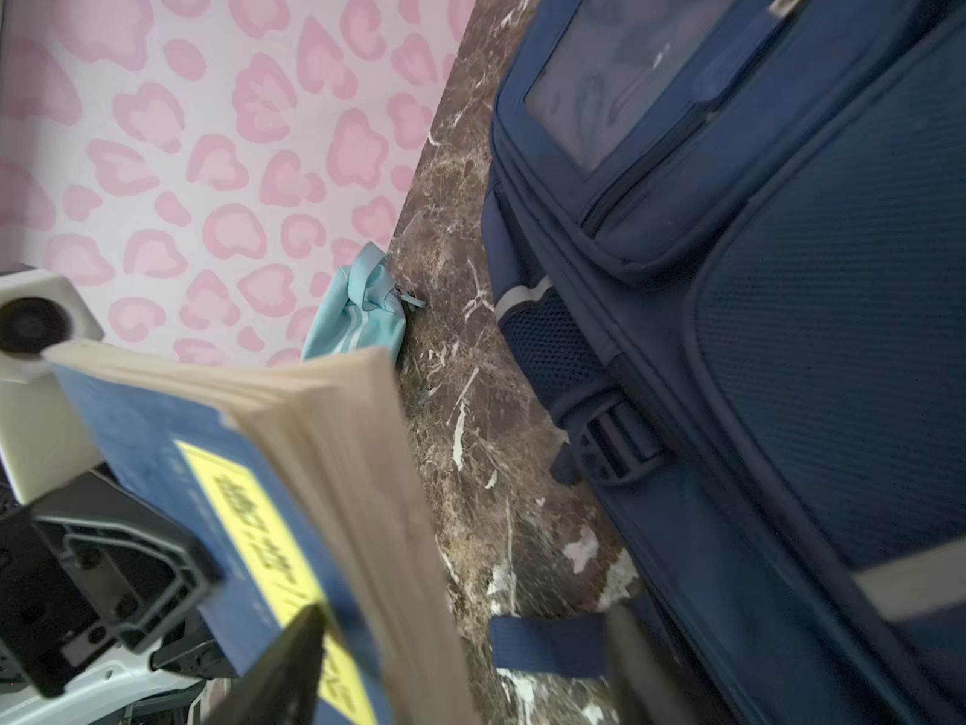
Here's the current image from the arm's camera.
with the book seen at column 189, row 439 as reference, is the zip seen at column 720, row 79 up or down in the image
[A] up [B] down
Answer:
A
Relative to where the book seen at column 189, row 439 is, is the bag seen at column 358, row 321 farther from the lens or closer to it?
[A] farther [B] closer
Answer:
A
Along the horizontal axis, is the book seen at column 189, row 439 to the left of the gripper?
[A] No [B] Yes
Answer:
B
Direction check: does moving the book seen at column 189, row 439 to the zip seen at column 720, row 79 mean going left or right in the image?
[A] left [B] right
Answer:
B
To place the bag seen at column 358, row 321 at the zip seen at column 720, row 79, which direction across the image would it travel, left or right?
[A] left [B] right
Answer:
B
